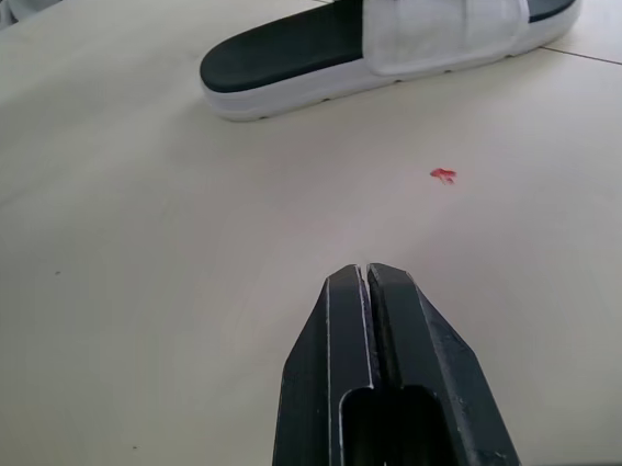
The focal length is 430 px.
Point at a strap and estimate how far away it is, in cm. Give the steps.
Position in the image: (420, 26)
Edges: (363, 29), (524, 29)
Span in pixels = 524 − 363 = 161 px
True span ≈ 9.5 cm
Depth = focal length × true span ÷ span in pixels = 430 × 9.5 ÷ 161 = 25.4 cm
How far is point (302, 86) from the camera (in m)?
0.266
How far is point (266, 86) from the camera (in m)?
0.265
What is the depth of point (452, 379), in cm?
6.3
